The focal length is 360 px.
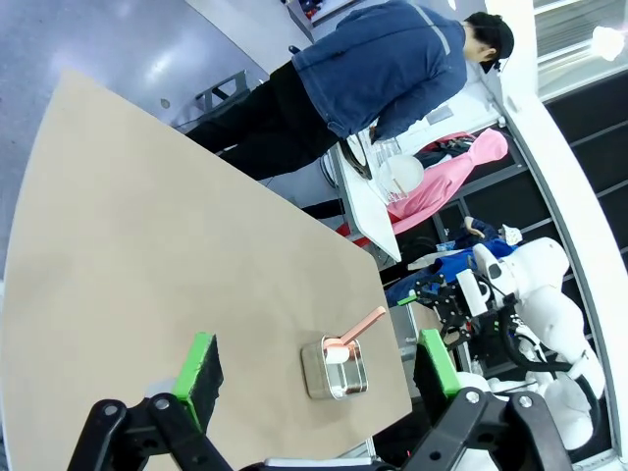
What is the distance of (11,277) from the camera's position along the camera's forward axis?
256 mm

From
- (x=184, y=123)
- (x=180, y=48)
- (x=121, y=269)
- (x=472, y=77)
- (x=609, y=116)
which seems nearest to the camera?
(x=121, y=269)

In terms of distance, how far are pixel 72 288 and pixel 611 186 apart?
465.5 cm

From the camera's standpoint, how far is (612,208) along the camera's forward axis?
3.02 metres

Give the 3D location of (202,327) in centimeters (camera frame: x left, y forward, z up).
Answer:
(15.5, 47.4, -12.1)

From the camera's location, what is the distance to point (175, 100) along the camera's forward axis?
1.78m

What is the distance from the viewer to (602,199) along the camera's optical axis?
311.9cm

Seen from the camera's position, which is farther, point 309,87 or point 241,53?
point 241,53

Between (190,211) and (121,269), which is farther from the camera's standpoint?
(190,211)

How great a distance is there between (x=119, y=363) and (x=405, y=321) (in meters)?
1.94

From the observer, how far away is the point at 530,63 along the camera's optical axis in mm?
3184

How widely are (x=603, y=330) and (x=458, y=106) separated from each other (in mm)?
3605

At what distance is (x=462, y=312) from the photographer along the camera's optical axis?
584 mm

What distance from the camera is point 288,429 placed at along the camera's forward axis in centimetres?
54.2

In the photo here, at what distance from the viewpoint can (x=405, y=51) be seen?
983mm

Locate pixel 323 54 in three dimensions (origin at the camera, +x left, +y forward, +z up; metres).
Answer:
(-0.033, 1.075, 0.620)

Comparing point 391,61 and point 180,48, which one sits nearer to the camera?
point 391,61

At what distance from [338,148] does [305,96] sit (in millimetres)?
382

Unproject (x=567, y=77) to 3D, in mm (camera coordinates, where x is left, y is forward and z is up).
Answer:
(-3184, 3306, 2052)

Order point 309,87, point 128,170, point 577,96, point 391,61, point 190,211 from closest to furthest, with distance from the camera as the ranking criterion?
1. point 128,170
2. point 190,211
3. point 391,61
4. point 309,87
5. point 577,96

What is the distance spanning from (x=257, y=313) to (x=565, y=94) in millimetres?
4955

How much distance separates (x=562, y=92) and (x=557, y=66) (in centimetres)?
43.3

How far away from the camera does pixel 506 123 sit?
423.0cm
